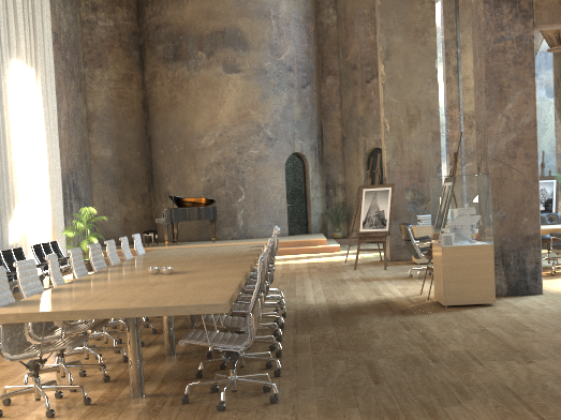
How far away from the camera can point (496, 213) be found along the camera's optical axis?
1206 centimetres

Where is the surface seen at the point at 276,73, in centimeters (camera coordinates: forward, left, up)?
(2582, 14, 368)

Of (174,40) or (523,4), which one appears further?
(174,40)

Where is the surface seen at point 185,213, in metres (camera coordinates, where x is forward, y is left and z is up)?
(24.08, 2.45, -0.10)

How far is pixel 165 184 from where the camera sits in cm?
2642

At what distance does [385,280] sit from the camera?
595 inches

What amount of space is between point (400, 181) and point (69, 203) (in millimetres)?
8604

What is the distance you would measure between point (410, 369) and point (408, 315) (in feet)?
10.7

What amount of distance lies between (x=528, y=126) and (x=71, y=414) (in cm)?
765

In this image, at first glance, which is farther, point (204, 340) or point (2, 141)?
point (2, 141)

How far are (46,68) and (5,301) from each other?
15385 mm

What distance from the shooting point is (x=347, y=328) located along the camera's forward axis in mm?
9890

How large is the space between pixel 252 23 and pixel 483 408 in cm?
2064

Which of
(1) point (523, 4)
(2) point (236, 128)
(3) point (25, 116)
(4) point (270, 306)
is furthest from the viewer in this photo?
(2) point (236, 128)

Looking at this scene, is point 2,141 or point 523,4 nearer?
point 523,4

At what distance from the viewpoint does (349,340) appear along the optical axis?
9.08m

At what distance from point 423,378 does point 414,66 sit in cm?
1270

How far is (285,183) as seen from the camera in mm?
26131

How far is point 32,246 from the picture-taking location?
16.3m

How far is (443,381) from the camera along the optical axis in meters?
6.90

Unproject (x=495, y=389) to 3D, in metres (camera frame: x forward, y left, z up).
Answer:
(6.57, -1.48, -1.24)

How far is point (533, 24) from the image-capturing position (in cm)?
1202

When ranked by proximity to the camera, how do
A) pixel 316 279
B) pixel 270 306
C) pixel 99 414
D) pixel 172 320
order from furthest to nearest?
1. pixel 316 279
2. pixel 270 306
3. pixel 172 320
4. pixel 99 414
